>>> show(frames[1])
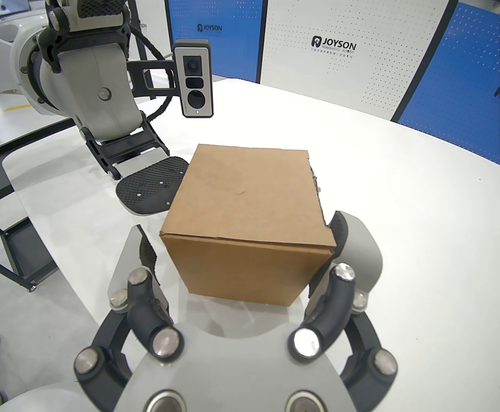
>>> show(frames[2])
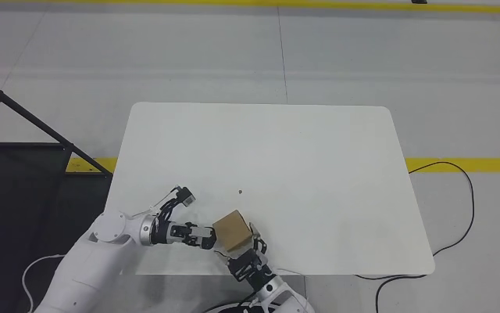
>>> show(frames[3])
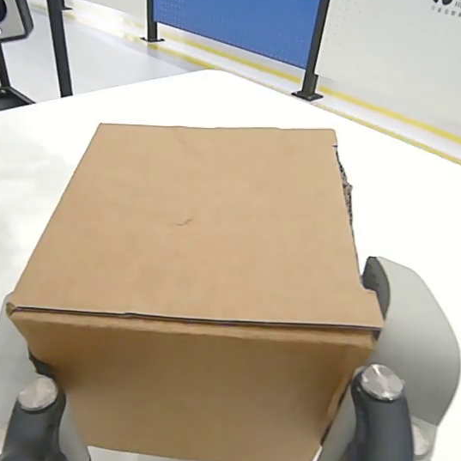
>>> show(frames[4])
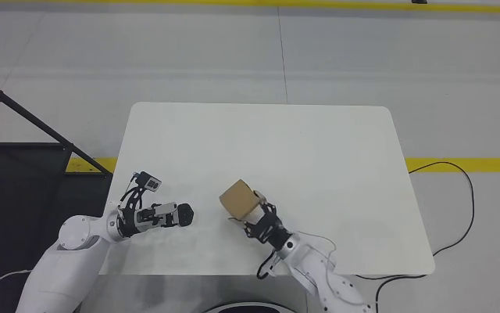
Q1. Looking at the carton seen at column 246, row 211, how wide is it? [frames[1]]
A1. about 8.0 centimetres

